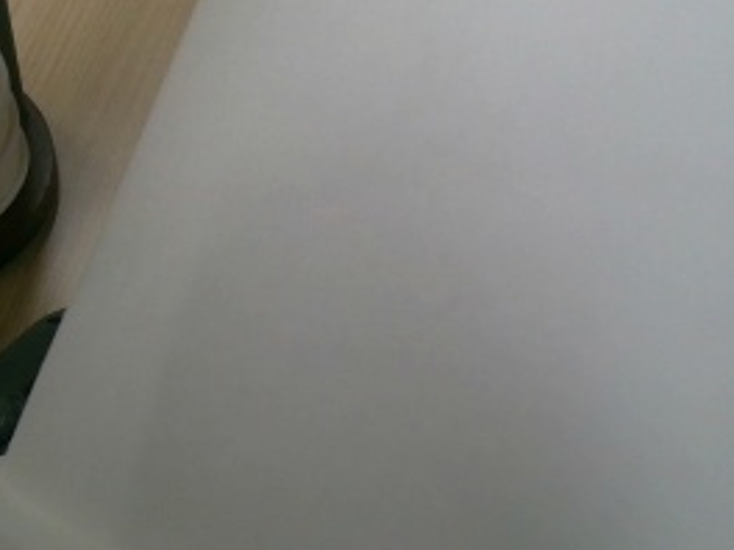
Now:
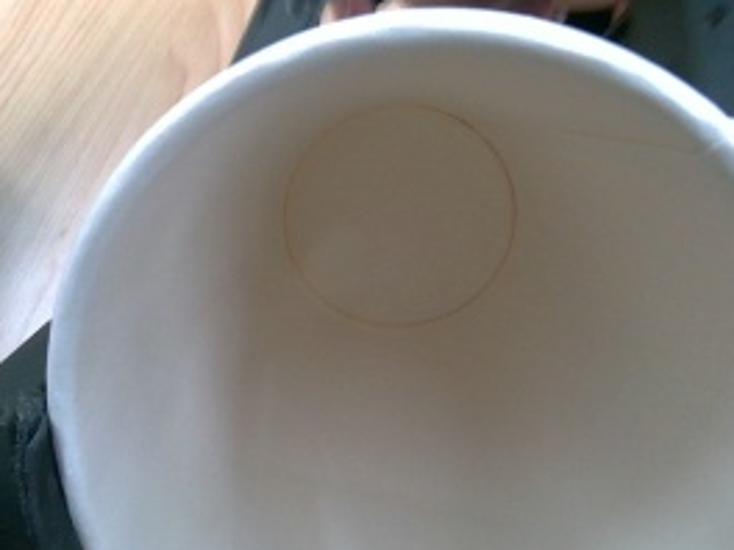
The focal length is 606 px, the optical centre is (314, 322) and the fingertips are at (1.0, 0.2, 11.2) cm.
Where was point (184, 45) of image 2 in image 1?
out of view
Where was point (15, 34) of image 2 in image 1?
out of view
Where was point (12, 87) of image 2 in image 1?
[62, 44]
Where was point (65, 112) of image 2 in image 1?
[113, 65]
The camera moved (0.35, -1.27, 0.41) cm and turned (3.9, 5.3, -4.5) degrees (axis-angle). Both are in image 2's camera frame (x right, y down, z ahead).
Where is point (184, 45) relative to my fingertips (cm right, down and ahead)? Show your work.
In image 1: out of view, so can't triangulate
Estimated depth ≈ 30.4 cm
Right of the camera = (x - centre x) × depth / focal length = (184 - 314) × 30.4 / 606 = -6.5 cm
Down from the camera = (y - centre y) × depth / focal length = (45 - 322) × 30.4 / 606 = -13.9 cm
Offset = (right, down, depth) - fingertips = (-6.5, -13.9, 30.4) - (1.0, 0.2, 11.2) = (-7.5, -14.1, 19.2) cm
Between the fingers? no
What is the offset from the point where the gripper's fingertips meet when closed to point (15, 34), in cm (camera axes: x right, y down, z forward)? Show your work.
In image 1: out of view, so can't triangulate
Estimated depth ≈ 27.1 cm
Right of the camera ≈ -13.5 cm
Down from the camera ≈ -13.0 cm
Offset = (right, down, depth) - fingertips = (-13.5, -13.0, 27.1) - (1.0, 0.2, 11.2) = (-14.5, -13.2, 15.9) cm
Between the fingers? no
